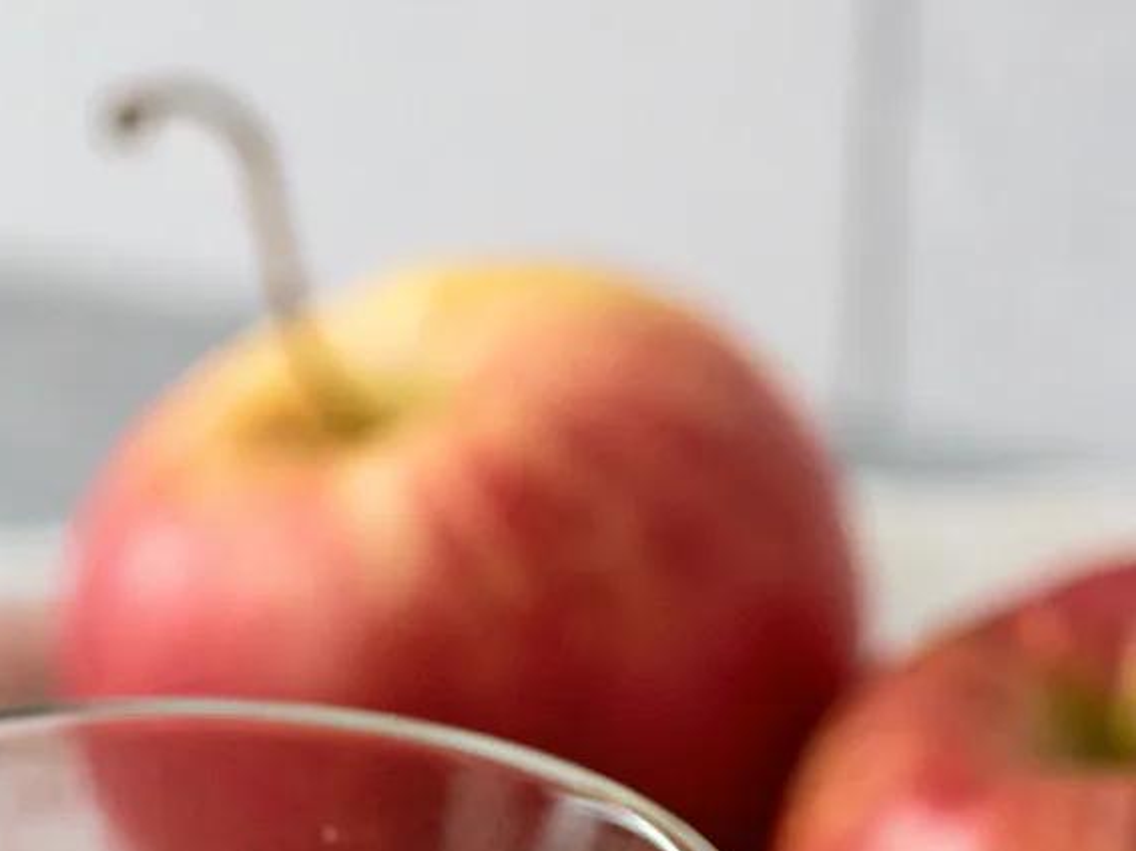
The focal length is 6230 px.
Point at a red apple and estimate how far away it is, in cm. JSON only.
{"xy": [490, 536], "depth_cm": 64.0}
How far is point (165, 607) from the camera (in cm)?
65.8
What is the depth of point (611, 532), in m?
0.641
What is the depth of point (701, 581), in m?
0.644
